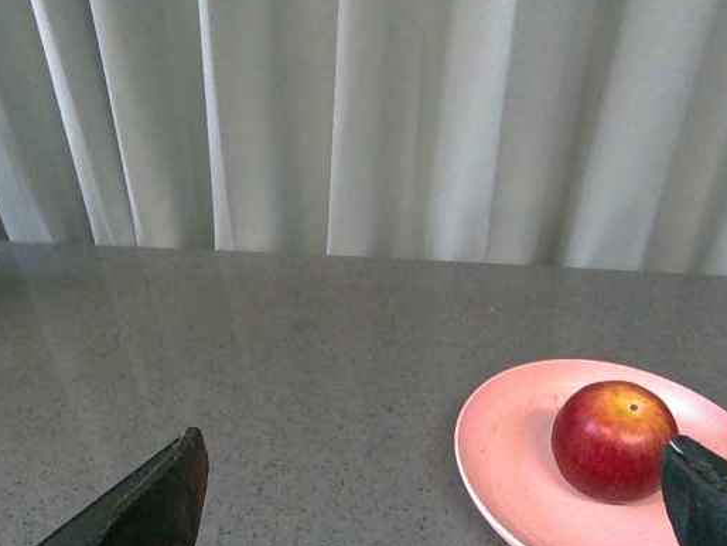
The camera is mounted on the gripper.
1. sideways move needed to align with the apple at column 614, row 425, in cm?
14.2 right
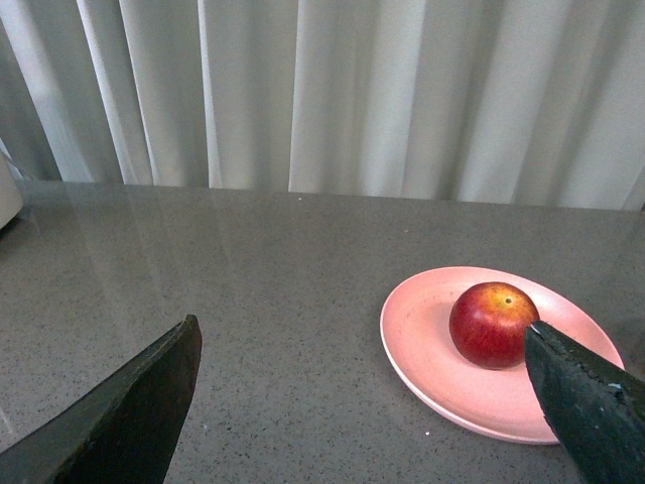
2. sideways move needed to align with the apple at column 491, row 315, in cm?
14.2 right
